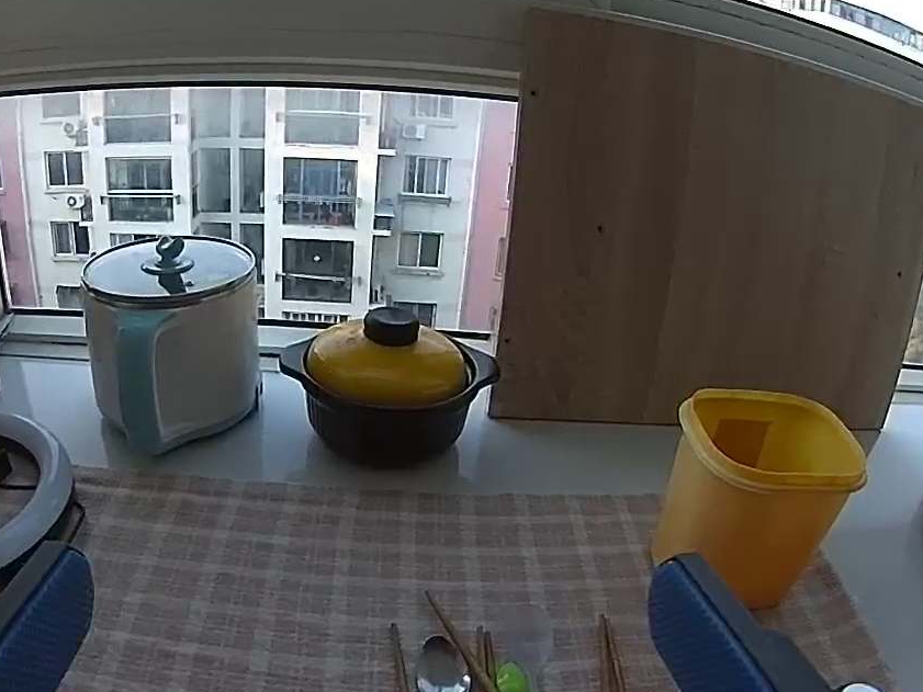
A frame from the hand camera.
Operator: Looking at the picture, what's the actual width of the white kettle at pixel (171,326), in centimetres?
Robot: 15.6
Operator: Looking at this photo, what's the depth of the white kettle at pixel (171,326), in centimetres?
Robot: 54.7
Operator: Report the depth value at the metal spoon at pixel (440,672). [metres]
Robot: 0.402
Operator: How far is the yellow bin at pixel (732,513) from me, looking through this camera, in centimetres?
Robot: 39.7
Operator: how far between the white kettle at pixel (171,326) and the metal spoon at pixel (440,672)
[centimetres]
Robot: 34.3
